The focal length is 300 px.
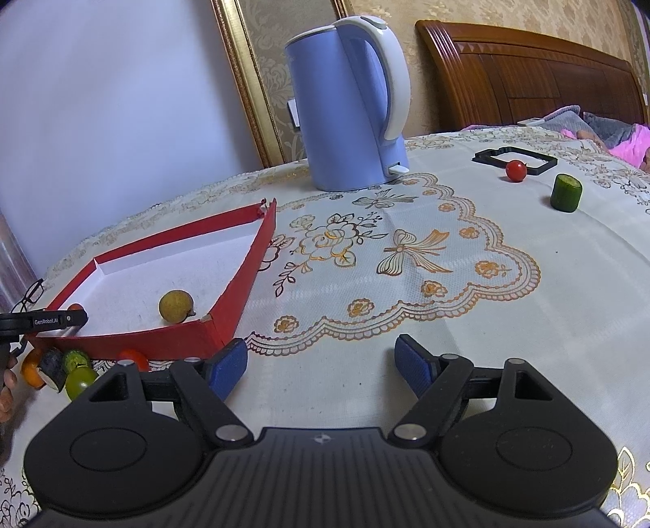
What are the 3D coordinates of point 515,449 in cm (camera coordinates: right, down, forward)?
(3.9, 3.6, 4.3)

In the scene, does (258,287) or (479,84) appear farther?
(479,84)

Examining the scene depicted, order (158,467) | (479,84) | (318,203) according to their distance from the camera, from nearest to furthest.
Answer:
(158,467)
(318,203)
(479,84)

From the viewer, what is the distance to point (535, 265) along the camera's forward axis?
0.603 ft

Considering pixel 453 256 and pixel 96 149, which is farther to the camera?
pixel 96 149

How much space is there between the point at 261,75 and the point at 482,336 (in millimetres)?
914

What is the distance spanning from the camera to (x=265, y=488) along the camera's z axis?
0.041 m

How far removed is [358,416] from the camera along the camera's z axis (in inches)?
5.32

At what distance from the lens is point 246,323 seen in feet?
0.725

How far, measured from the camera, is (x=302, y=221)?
1.159ft

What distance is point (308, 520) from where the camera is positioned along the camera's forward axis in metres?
0.035

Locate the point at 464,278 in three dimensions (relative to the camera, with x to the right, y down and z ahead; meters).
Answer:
(0.102, 0.006, 0.198)

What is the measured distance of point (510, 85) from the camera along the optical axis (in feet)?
2.635

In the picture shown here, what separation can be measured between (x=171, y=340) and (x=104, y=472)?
0.527 ft

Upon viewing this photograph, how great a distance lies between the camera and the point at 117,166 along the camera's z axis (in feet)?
2.867

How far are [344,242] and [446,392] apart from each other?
219 millimetres

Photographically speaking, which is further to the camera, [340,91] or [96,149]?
[96,149]

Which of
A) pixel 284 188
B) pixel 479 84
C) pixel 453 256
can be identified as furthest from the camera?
pixel 479 84

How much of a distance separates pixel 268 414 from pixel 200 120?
0.995 m

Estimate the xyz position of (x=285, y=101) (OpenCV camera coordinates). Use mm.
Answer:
(-105, -512, 818)

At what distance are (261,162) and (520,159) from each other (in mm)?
726

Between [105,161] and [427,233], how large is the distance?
3.677ft

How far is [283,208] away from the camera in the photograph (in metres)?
0.407
